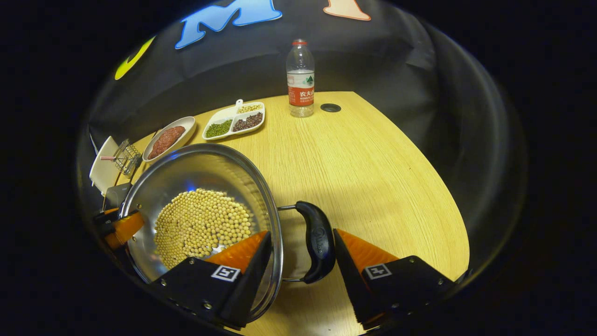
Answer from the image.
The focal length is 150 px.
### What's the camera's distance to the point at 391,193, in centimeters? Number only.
19.3

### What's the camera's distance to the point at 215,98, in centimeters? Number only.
39.1

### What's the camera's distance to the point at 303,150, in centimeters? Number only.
26.1

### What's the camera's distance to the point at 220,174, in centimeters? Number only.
18.8

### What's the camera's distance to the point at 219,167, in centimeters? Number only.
18.2

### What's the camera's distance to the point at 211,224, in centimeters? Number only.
16.8

